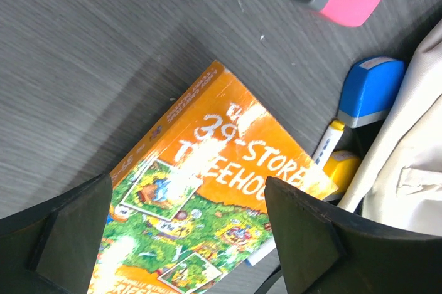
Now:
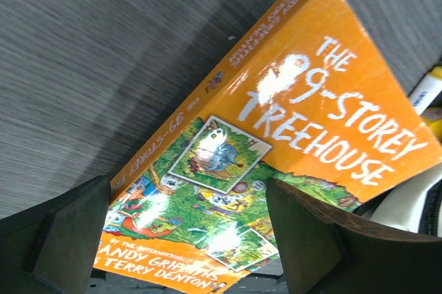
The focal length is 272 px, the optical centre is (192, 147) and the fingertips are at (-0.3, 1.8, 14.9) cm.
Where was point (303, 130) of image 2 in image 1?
[225, 168]
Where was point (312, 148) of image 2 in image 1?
[235, 182]
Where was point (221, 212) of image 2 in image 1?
[167, 238]
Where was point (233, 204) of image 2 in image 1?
[176, 230]
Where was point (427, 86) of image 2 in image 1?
[330, 134]
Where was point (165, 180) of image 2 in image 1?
[118, 209]
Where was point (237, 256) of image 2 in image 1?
[185, 279]
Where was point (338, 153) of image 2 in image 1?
[256, 186]
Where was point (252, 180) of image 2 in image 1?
[190, 209]
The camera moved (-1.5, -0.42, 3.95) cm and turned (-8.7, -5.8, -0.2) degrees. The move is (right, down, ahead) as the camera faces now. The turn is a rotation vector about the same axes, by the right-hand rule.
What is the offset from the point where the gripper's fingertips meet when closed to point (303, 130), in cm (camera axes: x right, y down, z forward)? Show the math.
Same point in image 1: (225, 168)
Lens distortion: small
Without the rotation = (225, 168) rotated by (8.7, 5.8, 0.2) degrees = (253, 127)
Shift in x = 253 - 303 = -50 px
Pixels from centre = 253 - 192 = 61 px
Depth = (focal length · move right - pixels from centre · move ahead) / shift = (272 · (-1.5) - 61 · 3.95) / (-50) = (-408 - 240.95) / (-50) = -648.95 / (-50) = 13.0 cm
Right of the camera = (x - centre x) · depth / focal length = (303 - 192) · 13.0 / 272 = 5.3 cm
Down from the camera = (y - centre y) · depth / focal length = (130 - 147) · 13.0 / 272 = -0.8 cm
From the fingertips = (right, down, depth) - fingertips = (5.3, -0.8, 13.0) - (-0.3, 1.8, 14.9) = (5.6, -2.6, -1.9) cm
Would the fingertips close on that exact spot? no
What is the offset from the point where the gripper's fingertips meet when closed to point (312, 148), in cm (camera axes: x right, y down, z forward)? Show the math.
Same point in image 1: (235, 182)
Lens distortion: small
Without the rotation = (235, 182) rotated by (8.7, 5.8, 0.2) degrees = (263, 141)
Shift in x = 263 - 312 = -49 px
Pixels from centre = 263 - 192 = 71 px
Depth = (focal length · move right - pixels from centre · move ahead) / shift = (272 · (-1.5) - 71 · 3.95) / (-49) = (-408 - 280.45) / (-49) = -688.45 / (-49) = 14.1 cm
Right of the camera = (x - centre x) · depth / focal length = (312 - 192) · 14.1 / 272 = 6.2 cm
Down from the camera = (y - centre y) · depth / focal length = (148 - 147) · 14.1 / 272 = 0.1 cm
From the fingertips = (right, down, depth) - fingertips = (6.2, 0.1, 14.1) - (-0.3, 1.8, 14.9) = (6.5, -1.7, -0.8) cm
Would the fingertips close on that exact spot? no
